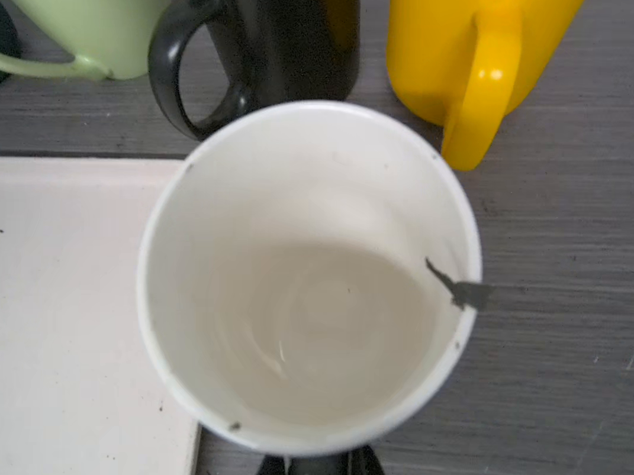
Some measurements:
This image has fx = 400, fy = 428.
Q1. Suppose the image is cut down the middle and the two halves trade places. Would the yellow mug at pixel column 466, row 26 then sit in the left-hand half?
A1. yes

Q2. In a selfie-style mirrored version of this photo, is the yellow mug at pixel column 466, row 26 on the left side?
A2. yes

